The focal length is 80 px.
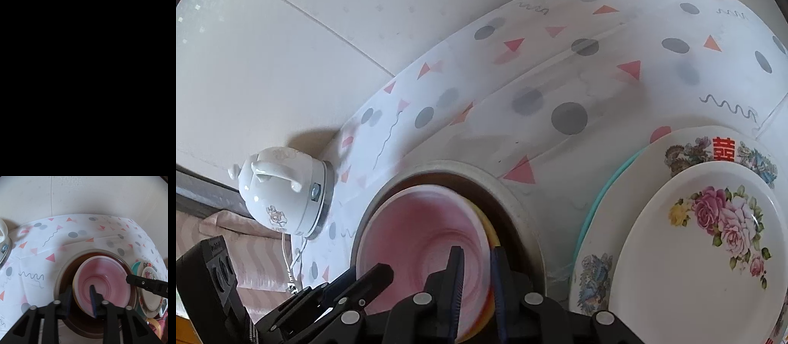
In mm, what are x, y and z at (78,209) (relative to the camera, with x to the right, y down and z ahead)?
(-26, -244, 324)

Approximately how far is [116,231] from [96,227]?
0.102 metres

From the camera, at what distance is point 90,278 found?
0.551 ft

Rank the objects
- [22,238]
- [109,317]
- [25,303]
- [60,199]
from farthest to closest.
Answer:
[60,199] > [22,238] > [25,303] > [109,317]

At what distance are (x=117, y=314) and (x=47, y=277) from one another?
6.39 inches

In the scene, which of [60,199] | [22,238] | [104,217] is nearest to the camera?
[22,238]

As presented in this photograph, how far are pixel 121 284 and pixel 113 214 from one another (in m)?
0.467

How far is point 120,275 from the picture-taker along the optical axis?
0.154m

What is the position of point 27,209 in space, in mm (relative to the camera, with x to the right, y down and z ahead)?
(-213, -200, 200)

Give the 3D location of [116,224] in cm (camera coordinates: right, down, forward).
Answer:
(17.0, -19.0, 36.2)

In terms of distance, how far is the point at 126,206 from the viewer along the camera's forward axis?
393 mm

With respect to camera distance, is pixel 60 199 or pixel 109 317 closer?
pixel 109 317

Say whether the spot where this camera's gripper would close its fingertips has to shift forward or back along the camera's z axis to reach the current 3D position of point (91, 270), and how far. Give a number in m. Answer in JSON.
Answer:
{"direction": "forward", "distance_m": 0.035}

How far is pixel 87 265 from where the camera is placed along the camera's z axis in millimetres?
149

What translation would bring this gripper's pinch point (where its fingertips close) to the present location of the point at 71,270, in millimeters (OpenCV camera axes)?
(-16, -25, 13)

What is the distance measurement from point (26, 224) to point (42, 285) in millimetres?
270

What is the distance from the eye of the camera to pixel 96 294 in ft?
0.295

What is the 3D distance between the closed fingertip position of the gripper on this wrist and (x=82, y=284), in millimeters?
31

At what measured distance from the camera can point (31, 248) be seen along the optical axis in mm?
194

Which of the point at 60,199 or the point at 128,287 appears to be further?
the point at 60,199

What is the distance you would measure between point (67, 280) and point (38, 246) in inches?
5.89

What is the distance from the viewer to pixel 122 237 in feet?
1.019

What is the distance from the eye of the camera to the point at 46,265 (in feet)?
0.598

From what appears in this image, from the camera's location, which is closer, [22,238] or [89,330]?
[89,330]

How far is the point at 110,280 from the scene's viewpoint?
6.61 inches

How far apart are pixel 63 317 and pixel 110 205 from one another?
1.669 feet

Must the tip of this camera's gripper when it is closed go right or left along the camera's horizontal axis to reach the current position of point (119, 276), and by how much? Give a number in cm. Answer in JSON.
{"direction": "right", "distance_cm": 8.3}
